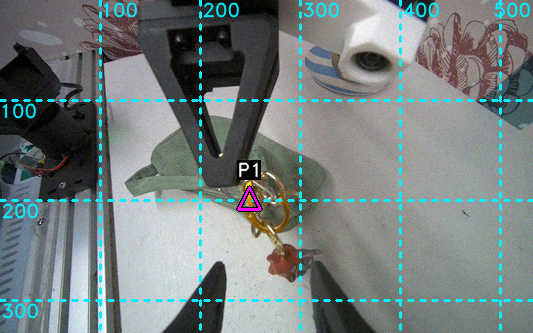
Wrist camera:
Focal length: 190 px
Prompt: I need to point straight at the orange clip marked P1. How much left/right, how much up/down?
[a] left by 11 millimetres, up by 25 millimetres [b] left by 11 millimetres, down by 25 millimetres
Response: [a]

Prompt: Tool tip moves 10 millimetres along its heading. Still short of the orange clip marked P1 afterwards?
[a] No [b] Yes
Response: [b]

